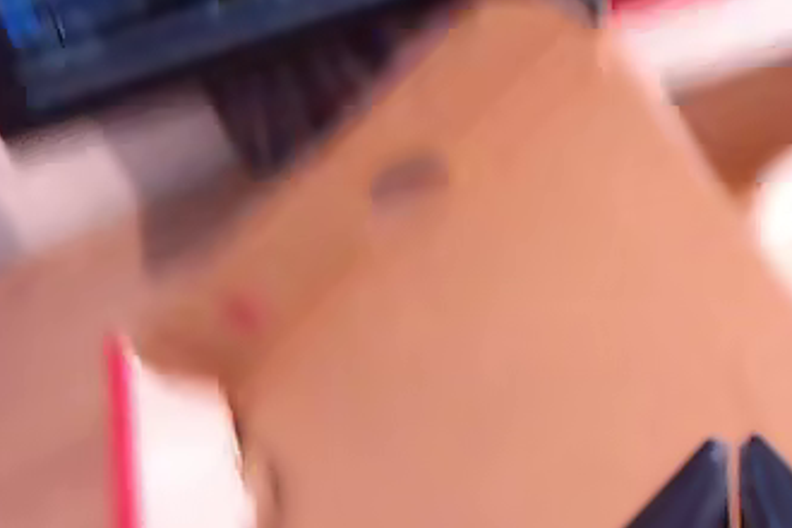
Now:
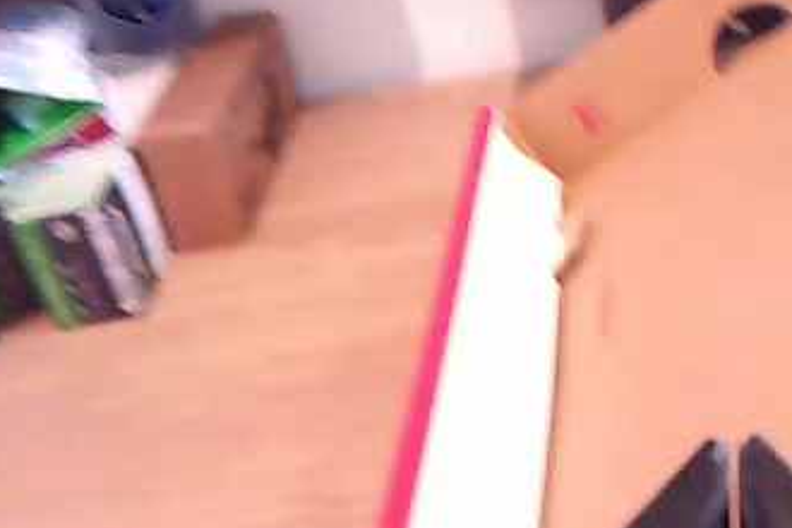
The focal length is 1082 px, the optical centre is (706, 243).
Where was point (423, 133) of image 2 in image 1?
[39, 328]
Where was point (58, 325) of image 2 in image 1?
out of view
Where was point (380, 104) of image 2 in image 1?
out of view
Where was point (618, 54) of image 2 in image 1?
[254, 242]
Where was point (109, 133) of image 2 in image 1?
out of view
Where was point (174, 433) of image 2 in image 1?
out of view
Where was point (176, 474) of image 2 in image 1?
out of view
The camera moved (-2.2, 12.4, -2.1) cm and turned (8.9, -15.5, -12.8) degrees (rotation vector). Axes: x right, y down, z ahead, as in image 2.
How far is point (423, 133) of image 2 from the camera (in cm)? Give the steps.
Same point in image 1: (39, 328)
Lens distortion: small
With the camera's turn undone = (39, 328) rotated by (-8.9, 15.5, 12.8) degrees = (366, 374)
Shift in y = 374 − 133 = 241 px
Pixels from centre = 374 − 243 = 131 px
Depth = (focal length × move down − pixels from centre × move ahead) / shift = (1082 × 12.4 − 131 × (-2.1)) / 241 = (13416.8 − (-275.1)) / 241 = 13691.9 / 241 = 56.8 cm
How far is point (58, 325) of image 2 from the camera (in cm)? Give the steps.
Same point in image 1: out of view, so can't triangulate
Estimated depth ≈ 42.6 cm
